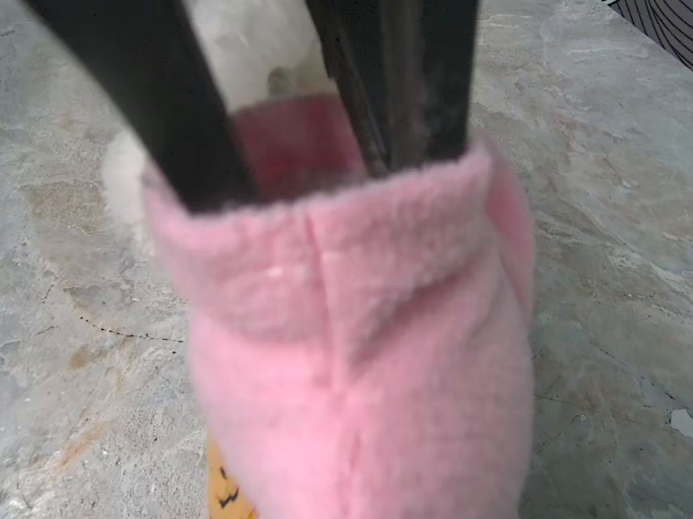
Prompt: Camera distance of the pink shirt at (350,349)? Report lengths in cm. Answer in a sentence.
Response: I'd estimate 5.6 centimetres.

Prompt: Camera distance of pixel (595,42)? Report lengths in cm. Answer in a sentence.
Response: I'd estimate 51.2 centimetres.

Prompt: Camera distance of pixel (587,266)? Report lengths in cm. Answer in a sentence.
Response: I'd estimate 30.8 centimetres.

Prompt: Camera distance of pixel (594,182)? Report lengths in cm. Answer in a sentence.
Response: I'd estimate 36.3 centimetres.

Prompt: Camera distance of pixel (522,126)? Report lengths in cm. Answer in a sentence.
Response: I'd estimate 40.1 centimetres.

